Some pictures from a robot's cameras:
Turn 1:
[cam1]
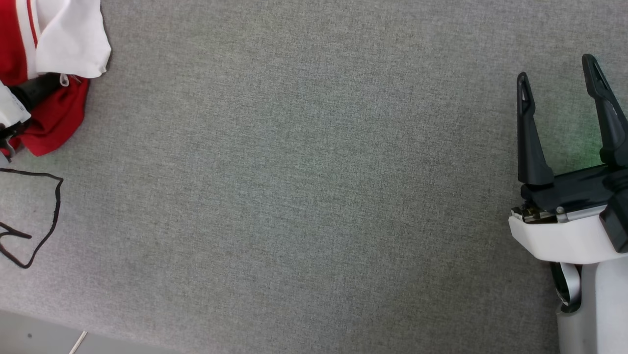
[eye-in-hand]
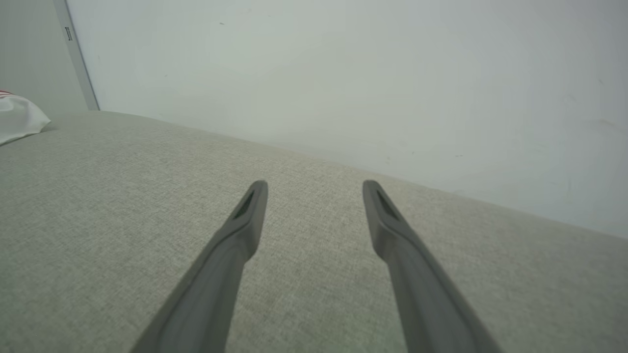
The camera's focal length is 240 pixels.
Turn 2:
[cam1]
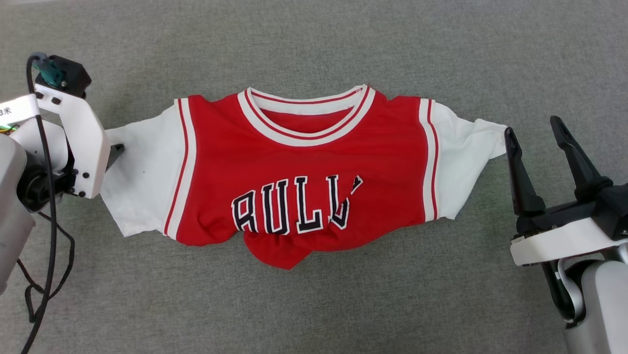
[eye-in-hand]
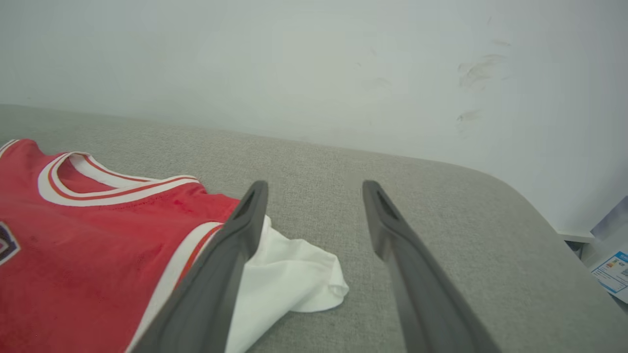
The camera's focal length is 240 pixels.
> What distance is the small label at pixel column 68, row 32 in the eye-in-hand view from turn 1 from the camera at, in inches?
27.2 in
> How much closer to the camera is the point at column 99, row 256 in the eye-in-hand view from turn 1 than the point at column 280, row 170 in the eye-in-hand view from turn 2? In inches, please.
6.4 in
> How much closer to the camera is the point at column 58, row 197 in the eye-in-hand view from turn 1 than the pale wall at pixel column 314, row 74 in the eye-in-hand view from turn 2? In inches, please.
12.3 in
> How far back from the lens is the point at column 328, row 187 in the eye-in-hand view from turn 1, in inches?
9.0 in
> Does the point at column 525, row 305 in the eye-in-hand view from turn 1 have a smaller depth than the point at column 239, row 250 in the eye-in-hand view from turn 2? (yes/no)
no
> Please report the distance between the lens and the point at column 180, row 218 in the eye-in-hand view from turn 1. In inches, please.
6.7 in
